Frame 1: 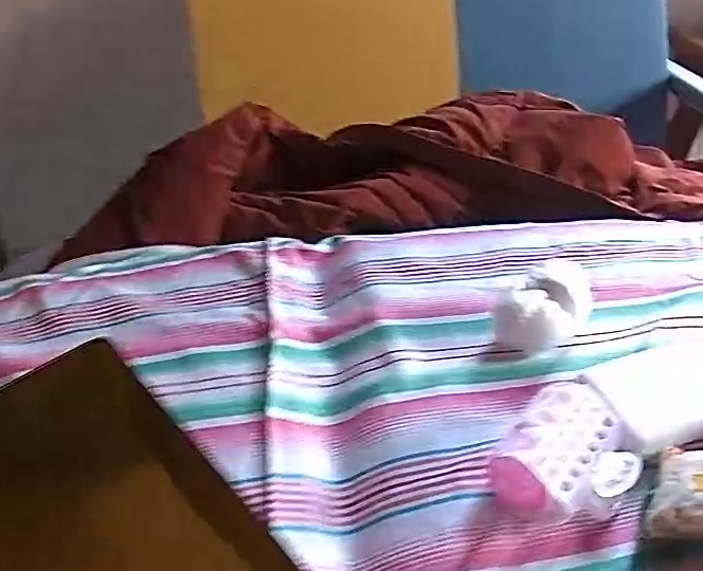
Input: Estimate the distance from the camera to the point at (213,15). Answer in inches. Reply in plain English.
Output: The distance from the camera to the point at (213,15) comes out to 35.1 in.
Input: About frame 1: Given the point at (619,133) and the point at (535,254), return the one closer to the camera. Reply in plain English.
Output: Of the point at (619,133) and the point at (535,254), the camera is closer to the point at (535,254).
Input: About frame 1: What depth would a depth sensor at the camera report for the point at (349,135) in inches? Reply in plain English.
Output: The point at (349,135) lies at roughly 25.2 in from the camera.
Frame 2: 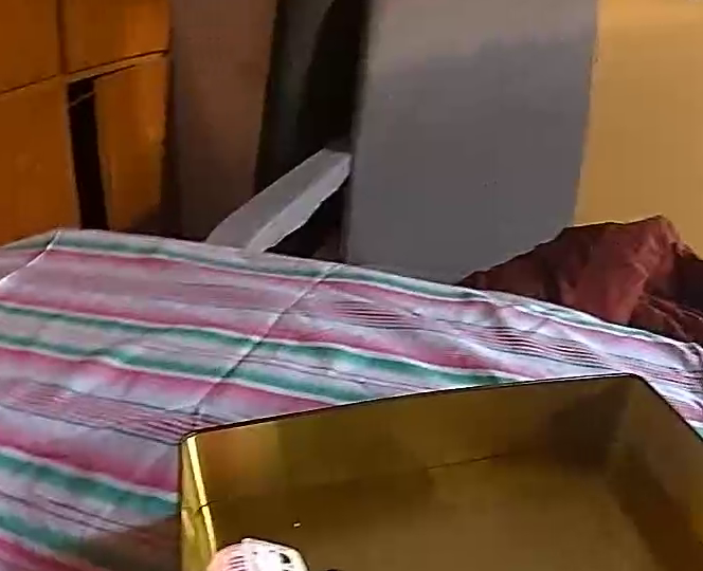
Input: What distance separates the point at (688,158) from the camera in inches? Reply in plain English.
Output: The point at (688,158) lies at roughly 36.9 in from the camera.
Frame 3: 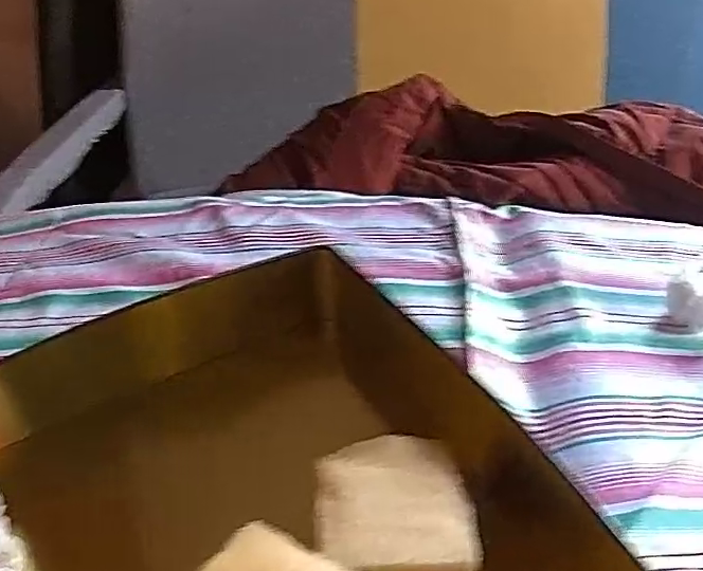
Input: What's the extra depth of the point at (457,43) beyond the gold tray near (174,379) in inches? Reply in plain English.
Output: How much farther the point at (457,43) is than the gold tray near (174,379) from the camera: 23.4 in.
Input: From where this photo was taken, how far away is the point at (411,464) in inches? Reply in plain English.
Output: The distance between the lens and the point at (411,464) is 9.6 in.
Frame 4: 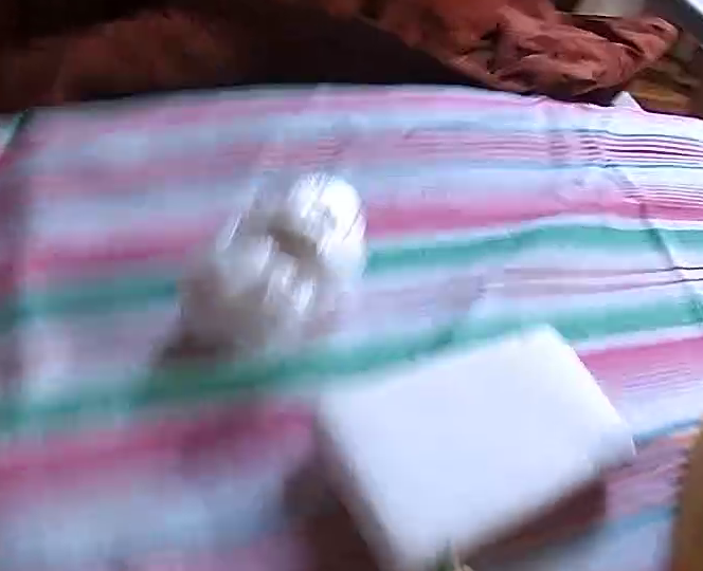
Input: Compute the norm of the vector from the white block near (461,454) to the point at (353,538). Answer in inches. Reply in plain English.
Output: The vector from the white block near (461,454) to the point at (353,538) has a length of 1.6 in.
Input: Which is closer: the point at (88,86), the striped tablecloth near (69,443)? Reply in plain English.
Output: In the comparison between the point at (88,86) and the striped tablecloth near (69,443), the closer to the camera is the striped tablecloth near (69,443).
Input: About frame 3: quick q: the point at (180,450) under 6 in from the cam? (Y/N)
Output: N
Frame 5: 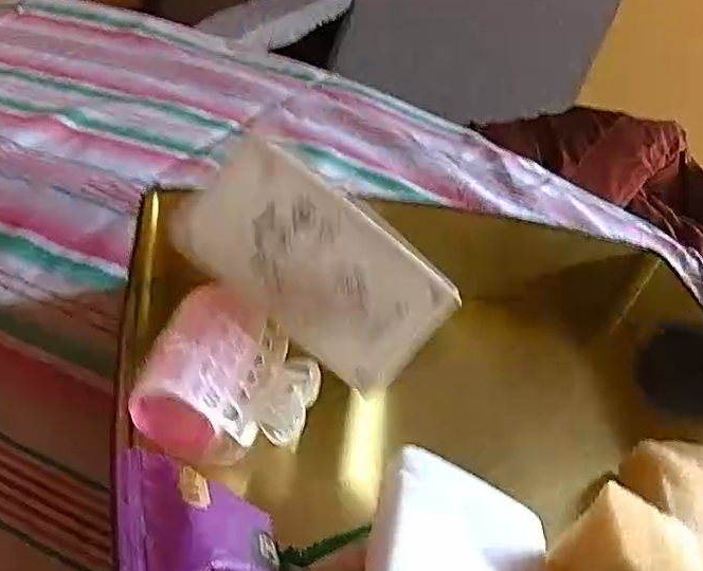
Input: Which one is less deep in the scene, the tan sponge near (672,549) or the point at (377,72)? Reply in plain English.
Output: From the camera's viewpoint, the closer of the tan sponge near (672,549) and the point at (377,72) is the tan sponge near (672,549).
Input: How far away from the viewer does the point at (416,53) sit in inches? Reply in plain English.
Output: The estimated depth of the point at (416,53) from the camera is 39.1 in.
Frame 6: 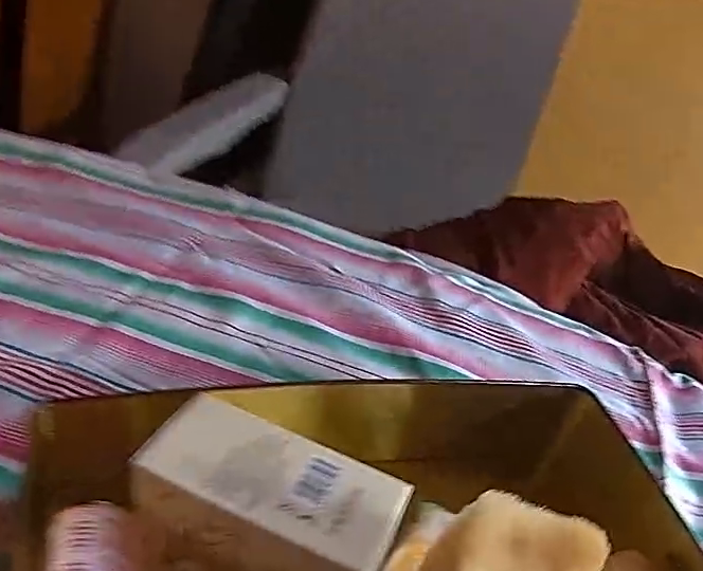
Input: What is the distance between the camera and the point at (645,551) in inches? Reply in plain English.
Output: Looking through the camera, the point at (645,551) is about 10.5 in away.
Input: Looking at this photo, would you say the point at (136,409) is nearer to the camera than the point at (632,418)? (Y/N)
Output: Y
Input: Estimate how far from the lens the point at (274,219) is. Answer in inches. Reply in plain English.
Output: The estimated depth of the point at (274,219) from the camera is 20.9 in.
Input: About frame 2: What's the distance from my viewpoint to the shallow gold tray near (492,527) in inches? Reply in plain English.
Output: The depth of the shallow gold tray near (492,527) is 12.8 in.
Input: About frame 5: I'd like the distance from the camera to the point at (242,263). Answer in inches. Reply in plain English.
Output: The camera depth at the point at (242,263) is 10.0 in.
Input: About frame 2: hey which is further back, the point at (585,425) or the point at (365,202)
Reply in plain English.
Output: Depth comparison of the point at (585,425) and the point at (365,202): the farther is the point at (365,202).
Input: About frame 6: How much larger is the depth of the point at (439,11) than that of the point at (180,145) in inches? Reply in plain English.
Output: The depth of the point at (439,11) minus the depth of the point at (180,145) comes out to 9.2 in.
